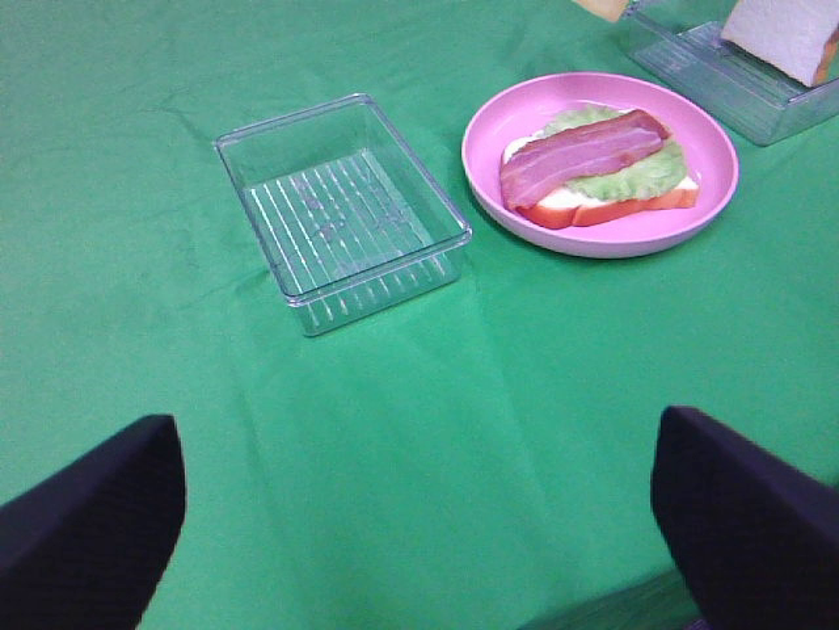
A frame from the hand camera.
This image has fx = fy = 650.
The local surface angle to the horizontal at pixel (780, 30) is 81 degrees.
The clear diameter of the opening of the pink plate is 19.5 cm.
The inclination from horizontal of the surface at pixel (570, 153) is 1 degree.
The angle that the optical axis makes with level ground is 52 degrees.
